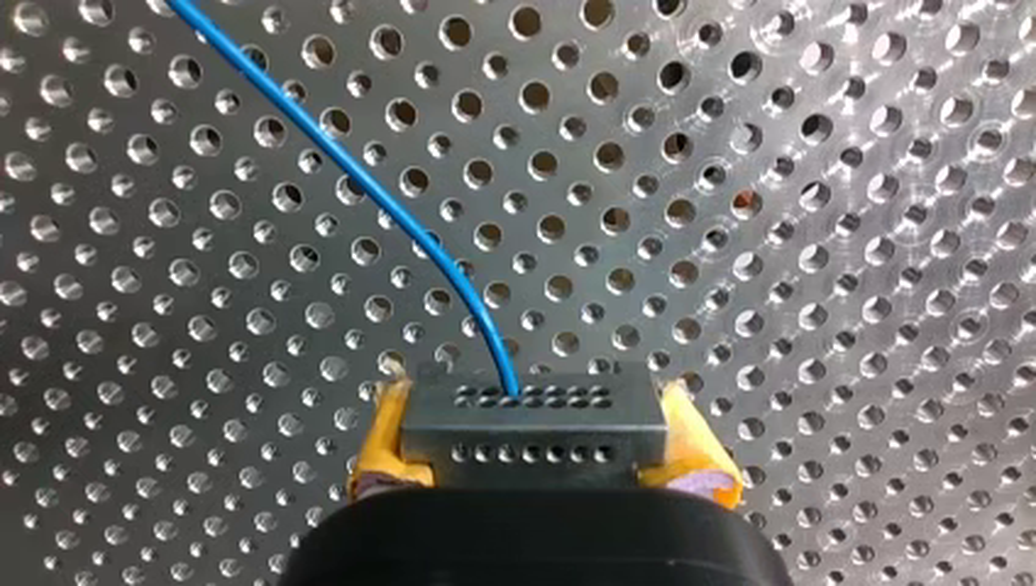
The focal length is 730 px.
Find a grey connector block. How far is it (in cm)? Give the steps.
Location: (565, 435)
Endpoints: (401, 428), (665, 425)
Apparent size = √((665 − 401)² + (428 − 425)²) = 264 px
Real size ≈ 4.0 cm
Distance = focal length × real size ÷ apparent size = 730 × 4.0 ÷ 264 = 11.1 cm
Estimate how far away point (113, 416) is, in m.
0.261
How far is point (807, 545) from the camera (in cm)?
27.5
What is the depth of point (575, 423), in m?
0.111
